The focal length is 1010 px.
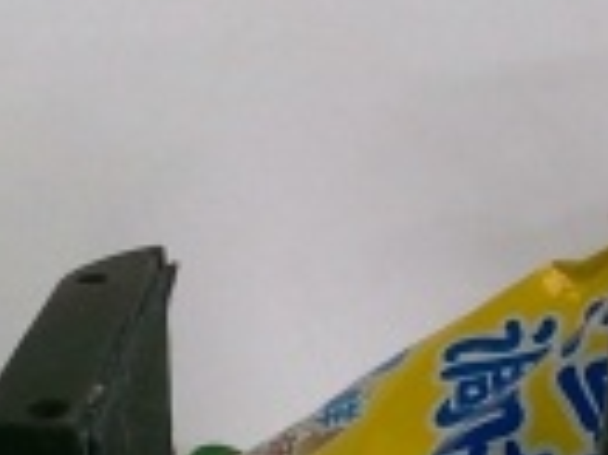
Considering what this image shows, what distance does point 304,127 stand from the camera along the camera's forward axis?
14.19 inches

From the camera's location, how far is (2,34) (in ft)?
0.97

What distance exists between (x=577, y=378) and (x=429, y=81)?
0.28 meters

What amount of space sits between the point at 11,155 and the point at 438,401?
0.16 metres

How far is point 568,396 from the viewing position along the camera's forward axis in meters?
0.15

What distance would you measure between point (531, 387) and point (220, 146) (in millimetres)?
195

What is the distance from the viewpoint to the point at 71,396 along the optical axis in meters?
0.08

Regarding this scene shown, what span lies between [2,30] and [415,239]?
15.9 cm

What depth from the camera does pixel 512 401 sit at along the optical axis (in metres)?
0.15

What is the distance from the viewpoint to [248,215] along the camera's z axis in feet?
1.06

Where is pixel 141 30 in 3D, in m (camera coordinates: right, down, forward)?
(-0.053, -0.063, 0.334)

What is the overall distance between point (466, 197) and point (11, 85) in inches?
7.33

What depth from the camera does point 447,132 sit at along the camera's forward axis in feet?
1.36

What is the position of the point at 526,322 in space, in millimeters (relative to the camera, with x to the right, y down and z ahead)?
(38, 17, 172)

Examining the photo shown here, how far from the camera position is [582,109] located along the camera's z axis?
0.49 metres

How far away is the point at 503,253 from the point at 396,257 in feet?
0.20

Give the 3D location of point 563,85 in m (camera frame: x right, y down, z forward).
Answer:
(0.123, -0.066, 0.489)

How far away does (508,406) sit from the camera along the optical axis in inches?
6.06
